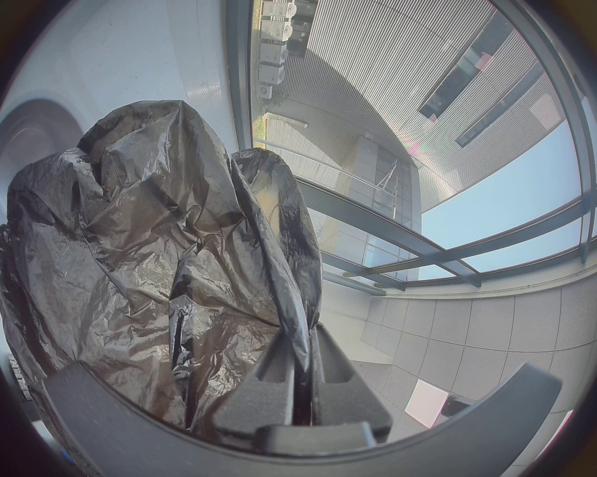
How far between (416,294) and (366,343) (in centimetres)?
162.5

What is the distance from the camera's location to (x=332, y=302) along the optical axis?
11.129ft

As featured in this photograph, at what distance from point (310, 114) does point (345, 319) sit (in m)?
3.77

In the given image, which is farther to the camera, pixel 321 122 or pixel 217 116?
pixel 321 122

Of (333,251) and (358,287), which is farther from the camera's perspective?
(358,287)

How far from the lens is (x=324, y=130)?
74.4 cm

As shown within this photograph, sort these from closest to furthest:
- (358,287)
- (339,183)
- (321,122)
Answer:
(321,122), (339,183), (358,287)

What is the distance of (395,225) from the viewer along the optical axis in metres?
1.21

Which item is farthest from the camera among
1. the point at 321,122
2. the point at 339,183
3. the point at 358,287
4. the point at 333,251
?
the point at 358,287

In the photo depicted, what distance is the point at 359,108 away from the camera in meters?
0.57

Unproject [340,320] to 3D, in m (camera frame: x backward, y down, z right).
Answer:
(-3.322, 1.840, 0.939)

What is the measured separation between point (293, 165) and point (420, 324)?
3.05 m

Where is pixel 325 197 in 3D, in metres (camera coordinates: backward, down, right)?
(-1.196, -0.314, 0.205)

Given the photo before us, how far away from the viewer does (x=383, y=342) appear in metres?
2.69

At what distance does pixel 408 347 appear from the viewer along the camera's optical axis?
2.10 m

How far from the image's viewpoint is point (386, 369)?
7.318ft

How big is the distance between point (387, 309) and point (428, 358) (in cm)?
141.8

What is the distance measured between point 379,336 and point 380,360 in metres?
0.62

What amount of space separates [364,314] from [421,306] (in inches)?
57.87

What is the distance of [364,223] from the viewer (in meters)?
1.19

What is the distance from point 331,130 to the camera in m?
0.73

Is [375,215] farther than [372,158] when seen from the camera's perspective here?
Yes

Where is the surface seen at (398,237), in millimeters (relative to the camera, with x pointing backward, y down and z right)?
(-1212, -14, 836)
